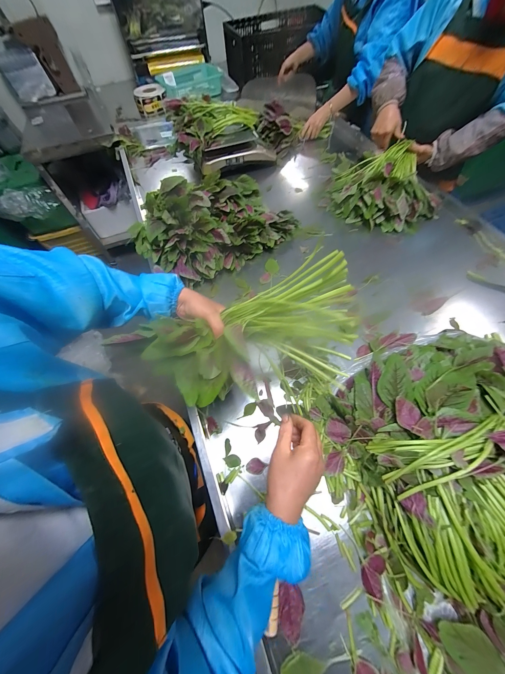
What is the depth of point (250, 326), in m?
0.305
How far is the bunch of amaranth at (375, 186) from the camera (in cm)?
82.1
